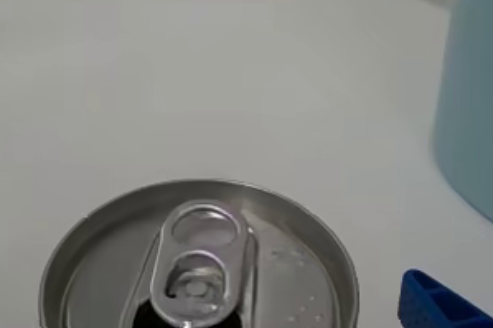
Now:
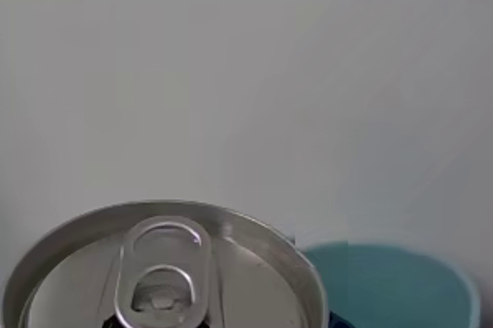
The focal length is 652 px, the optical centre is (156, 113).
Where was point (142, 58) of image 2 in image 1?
out of view
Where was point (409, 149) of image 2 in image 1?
out of view
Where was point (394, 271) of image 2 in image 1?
out of view
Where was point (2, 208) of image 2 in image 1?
out of view
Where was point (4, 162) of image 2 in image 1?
out of view
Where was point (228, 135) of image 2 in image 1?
out of view
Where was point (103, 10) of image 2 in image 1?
out of view
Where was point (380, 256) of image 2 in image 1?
out of view
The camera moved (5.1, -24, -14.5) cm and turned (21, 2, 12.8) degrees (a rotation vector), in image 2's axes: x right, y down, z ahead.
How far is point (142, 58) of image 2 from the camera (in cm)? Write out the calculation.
In image 1: out of view, so can't triangulate
Depth ≈ 59.4 cm
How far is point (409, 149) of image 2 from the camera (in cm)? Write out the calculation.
In image 1: out of view, so can't triangulate
Depth ≈ 40.0 cm
